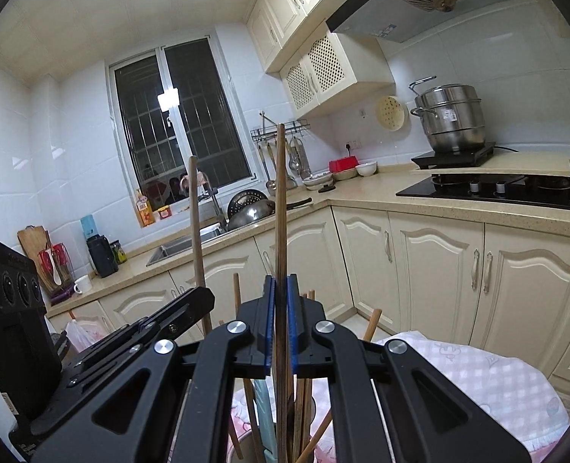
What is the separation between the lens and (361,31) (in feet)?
2.362

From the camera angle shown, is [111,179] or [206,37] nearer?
[111,179]

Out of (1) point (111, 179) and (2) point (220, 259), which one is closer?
(2) point (220, 259)

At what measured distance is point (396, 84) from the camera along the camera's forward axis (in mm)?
1043

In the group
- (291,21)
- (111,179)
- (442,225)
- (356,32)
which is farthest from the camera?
(111,179)

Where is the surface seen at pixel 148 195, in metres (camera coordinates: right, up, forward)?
(-0.962, 0.248, 1.445)

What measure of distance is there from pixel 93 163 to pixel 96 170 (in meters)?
0.059

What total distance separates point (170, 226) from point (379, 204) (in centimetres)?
130.8

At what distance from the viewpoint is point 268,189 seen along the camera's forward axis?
5.415 feet

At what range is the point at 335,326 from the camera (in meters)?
0.080

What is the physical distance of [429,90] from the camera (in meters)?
0.623

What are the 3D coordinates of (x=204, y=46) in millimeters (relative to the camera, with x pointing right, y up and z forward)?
(-649, 1489, 1364)

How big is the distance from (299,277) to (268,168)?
84.0 cm

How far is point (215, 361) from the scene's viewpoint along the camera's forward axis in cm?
6.1

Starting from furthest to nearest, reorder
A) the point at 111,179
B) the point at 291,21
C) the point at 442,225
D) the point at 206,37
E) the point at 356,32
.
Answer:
the point at 206,37, the point at 111,179, the point at 291,21, the point at 356,32, the point at 442,225

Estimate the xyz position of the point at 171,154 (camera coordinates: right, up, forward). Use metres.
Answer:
(-0.808, 0.539, 1.463)

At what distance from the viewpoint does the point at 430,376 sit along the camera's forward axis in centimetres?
5.0

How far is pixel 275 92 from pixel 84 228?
5.522 ft

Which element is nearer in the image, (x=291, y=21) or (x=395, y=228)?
(x=395, y=228)

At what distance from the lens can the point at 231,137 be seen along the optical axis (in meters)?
1.596

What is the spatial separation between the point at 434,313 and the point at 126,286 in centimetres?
133.0

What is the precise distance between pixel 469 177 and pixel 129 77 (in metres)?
2.172

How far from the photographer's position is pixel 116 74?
45.67 inches
